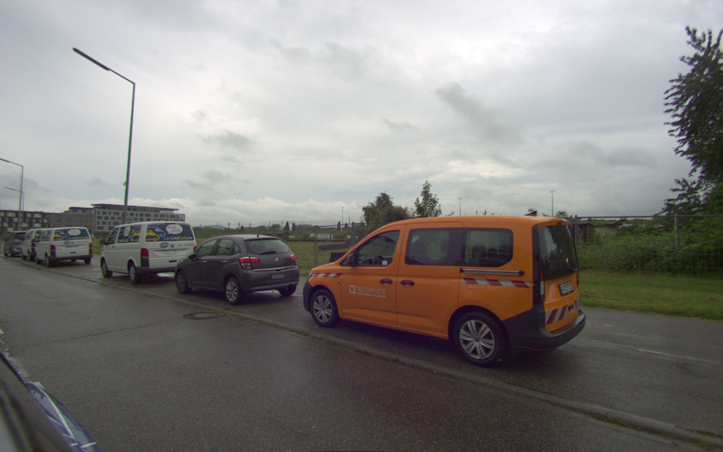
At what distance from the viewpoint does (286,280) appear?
8.67 meters

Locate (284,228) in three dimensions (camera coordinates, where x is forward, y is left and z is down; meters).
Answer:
(19.09, 3.65, 0.17)

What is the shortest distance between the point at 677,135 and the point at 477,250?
25406 millimetres

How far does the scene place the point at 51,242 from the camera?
18.9 metres

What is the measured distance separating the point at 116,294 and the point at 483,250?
10.0 m

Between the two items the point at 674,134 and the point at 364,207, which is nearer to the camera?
the point at 674,134

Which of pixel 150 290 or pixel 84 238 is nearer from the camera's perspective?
pixel 150 290

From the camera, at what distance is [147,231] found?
11.8m

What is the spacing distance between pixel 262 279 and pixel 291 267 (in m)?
0.84

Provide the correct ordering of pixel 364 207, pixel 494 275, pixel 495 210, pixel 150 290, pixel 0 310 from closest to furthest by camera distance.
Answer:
pixel 494 275 < pixel 495 210 < pixel 0 310 < pixel 150 290 < pixel 364 207

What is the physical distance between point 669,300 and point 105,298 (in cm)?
1279

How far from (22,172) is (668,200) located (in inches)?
2063

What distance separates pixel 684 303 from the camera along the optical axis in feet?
23.1

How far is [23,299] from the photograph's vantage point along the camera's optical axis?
9045mm

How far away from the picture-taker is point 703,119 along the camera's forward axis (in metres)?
19.7

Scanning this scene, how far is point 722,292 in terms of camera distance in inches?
383

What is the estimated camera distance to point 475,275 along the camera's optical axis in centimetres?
444

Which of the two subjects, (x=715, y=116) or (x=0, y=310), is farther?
(x=715, y=116)

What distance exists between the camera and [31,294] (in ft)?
32.4

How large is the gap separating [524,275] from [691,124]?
78.8 feet

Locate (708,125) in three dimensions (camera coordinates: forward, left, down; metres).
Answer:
(19.77, -18.56, -5.08)

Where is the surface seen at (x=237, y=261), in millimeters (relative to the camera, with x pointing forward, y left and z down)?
(8250, 2603, 778)

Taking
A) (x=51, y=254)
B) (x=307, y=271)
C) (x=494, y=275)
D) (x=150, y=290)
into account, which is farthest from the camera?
(x=51, y=254)
